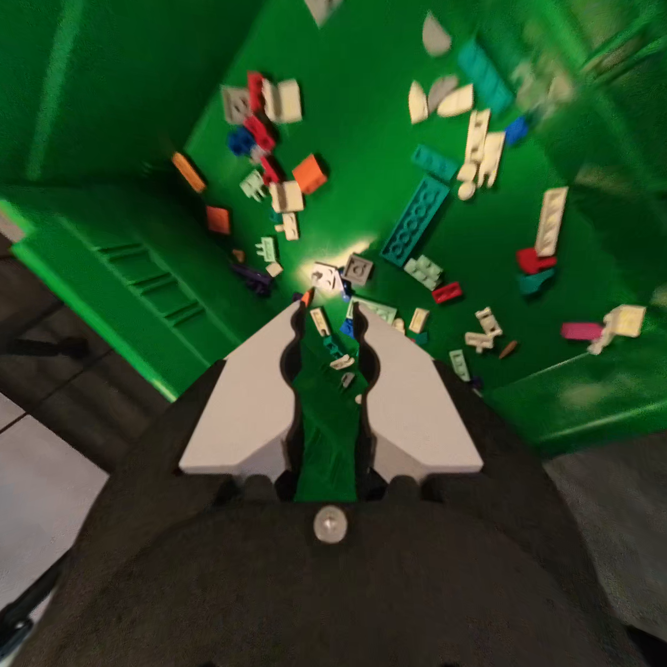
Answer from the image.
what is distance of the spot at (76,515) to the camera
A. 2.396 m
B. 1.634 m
B. 1.634 m
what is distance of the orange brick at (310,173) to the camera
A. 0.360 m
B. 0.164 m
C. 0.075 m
B. 0.164 m
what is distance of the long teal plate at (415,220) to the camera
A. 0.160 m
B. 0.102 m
A. 0.160 m
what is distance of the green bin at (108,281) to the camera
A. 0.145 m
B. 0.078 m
A. 0.145 m
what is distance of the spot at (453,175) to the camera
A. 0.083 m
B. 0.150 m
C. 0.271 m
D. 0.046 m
B. 0.150 m
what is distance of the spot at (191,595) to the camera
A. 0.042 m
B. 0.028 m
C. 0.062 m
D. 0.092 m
A. 0.042 m
